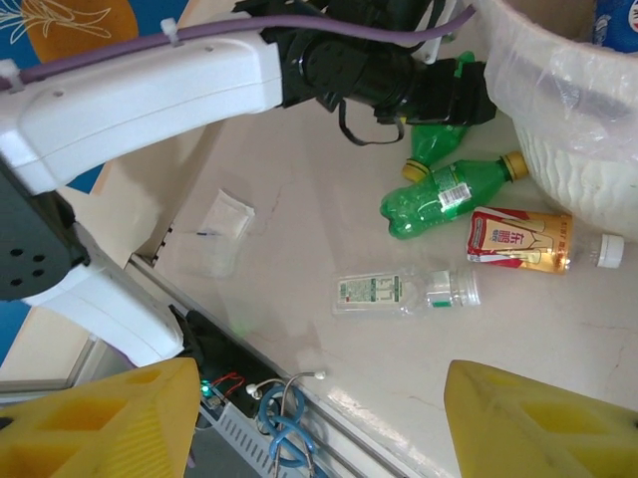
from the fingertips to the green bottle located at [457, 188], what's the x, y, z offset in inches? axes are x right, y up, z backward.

[5.8, 3.4, -12.7]

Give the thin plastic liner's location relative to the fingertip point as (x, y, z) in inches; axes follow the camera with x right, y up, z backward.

[4.4, 3.9, -3.1]

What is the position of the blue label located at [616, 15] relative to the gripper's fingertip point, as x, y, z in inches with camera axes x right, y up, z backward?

[6.9, 6.5, -5.3]

